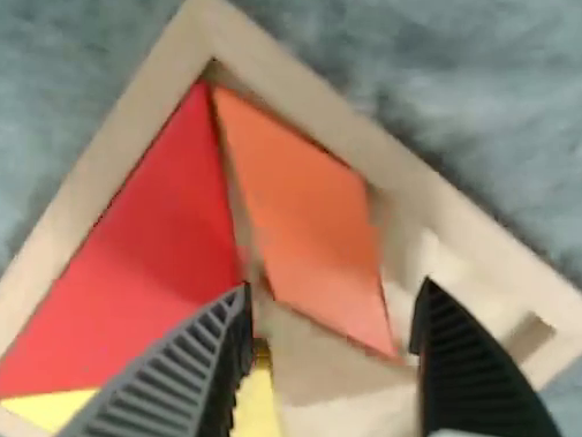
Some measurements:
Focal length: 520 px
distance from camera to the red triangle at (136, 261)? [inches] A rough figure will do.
5 inches
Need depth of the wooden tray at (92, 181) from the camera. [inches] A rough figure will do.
5 inches
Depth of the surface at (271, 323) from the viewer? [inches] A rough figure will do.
5 inches
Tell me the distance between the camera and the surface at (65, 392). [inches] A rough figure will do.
6 inches
